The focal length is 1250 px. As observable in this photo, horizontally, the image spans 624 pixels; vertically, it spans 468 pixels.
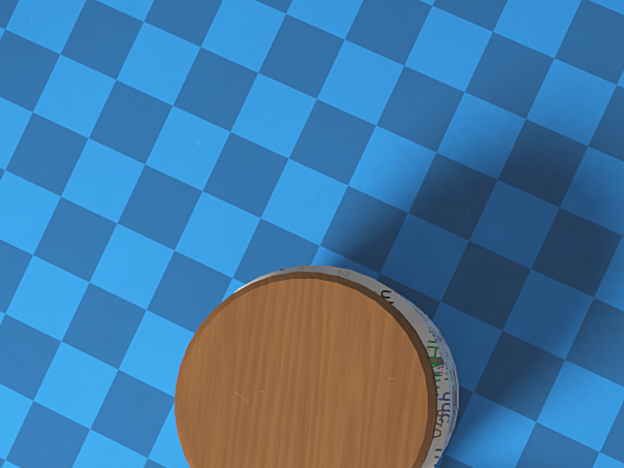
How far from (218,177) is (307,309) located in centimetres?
12.7

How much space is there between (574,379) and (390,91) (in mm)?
121

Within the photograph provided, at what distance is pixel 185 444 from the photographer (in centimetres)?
34.0

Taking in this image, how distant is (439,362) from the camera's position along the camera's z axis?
35.1 centimetres

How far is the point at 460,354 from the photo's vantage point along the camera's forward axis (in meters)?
0.44

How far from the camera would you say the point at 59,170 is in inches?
18.26

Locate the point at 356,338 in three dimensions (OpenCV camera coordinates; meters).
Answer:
(0.012, 0.028, 0.336)

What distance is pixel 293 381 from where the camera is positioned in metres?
0.34

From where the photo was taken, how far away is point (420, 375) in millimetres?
332

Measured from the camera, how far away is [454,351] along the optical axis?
43.6 cm

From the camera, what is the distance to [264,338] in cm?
34.0

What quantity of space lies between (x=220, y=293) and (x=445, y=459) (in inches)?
3.90

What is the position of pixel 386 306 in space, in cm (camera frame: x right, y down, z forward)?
(2.0, 1.9, 33.7)

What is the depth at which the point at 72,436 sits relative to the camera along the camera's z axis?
45.3 cm

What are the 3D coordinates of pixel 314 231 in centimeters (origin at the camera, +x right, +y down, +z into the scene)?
(0.1, -0.1, 44.8)
